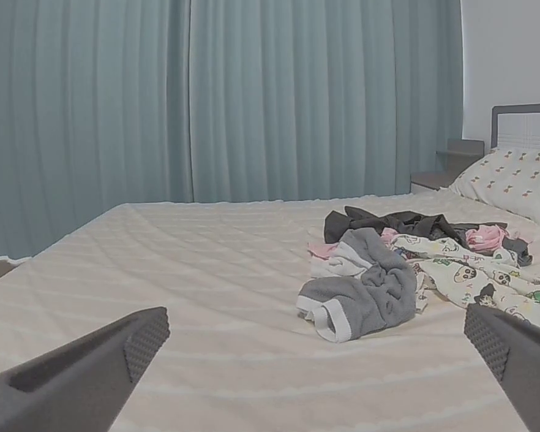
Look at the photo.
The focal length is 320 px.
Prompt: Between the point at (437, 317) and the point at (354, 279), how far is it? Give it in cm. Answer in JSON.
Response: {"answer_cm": 17}

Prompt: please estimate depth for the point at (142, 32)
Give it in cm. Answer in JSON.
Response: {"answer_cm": 143}

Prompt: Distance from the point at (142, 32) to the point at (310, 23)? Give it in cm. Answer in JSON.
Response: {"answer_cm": 90}

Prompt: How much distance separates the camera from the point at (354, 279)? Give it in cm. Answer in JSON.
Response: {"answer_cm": 60}

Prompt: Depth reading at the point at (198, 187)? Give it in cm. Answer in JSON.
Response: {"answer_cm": 169}

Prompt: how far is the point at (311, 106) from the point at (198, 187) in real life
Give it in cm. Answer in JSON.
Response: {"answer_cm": 74}

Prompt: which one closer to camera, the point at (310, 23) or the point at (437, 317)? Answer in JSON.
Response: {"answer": "point at (437, 317)"}

